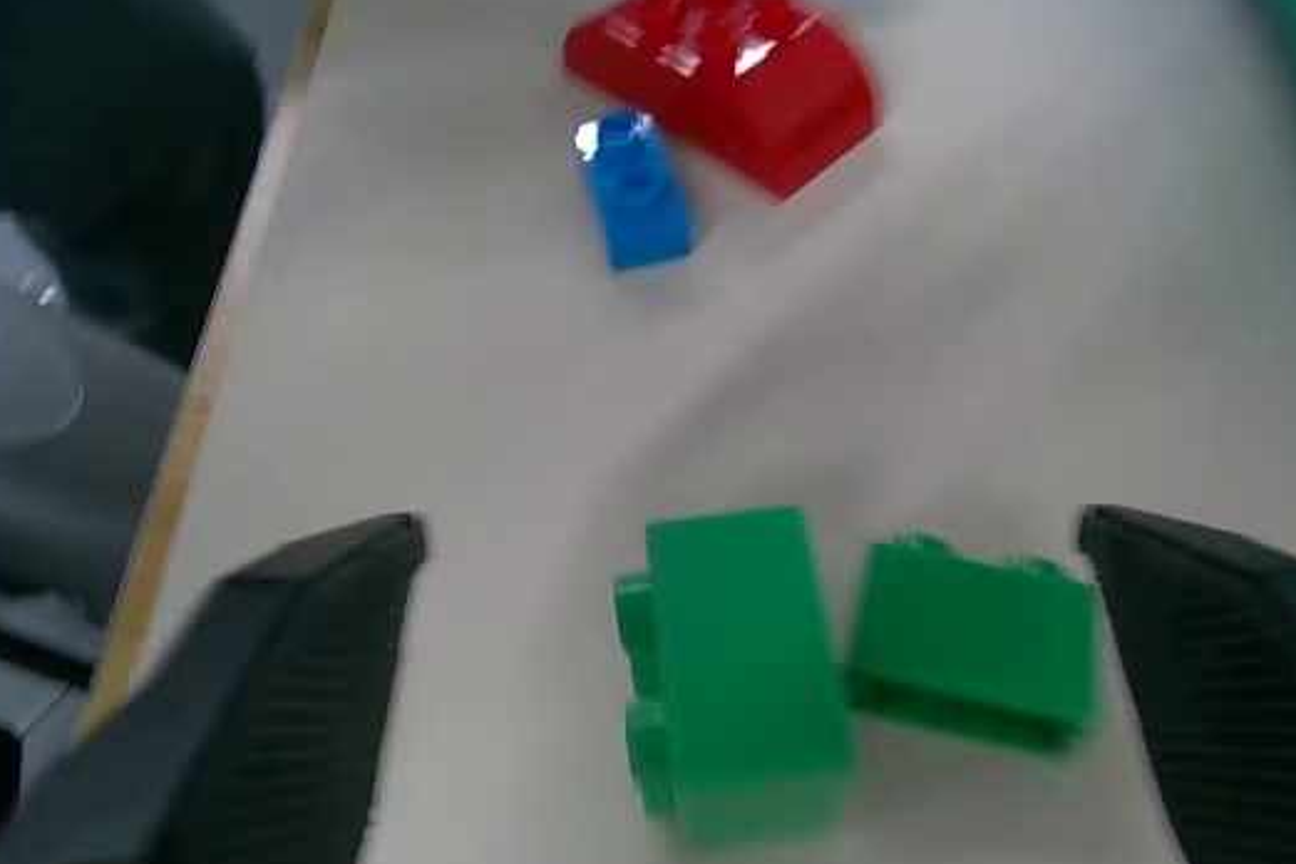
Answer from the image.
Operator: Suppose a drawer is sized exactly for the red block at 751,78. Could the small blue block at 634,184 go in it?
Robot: yes
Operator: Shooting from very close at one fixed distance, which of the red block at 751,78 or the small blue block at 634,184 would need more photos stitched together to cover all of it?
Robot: the red block
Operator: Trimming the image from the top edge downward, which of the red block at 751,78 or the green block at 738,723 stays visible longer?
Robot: the green block
